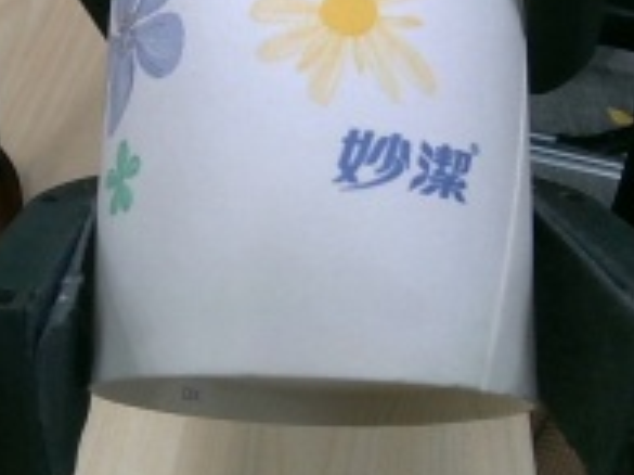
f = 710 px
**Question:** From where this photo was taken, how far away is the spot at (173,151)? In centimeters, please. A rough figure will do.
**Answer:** about 8 cm

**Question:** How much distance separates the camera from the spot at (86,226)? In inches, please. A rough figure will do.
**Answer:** about 3 in

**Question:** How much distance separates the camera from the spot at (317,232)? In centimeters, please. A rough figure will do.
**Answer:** about 7 cm

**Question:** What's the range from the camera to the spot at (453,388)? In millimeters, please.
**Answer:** about 78 mm

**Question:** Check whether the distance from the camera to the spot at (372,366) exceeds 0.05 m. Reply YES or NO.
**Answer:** YES

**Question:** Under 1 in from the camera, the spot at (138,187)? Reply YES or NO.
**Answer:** NO

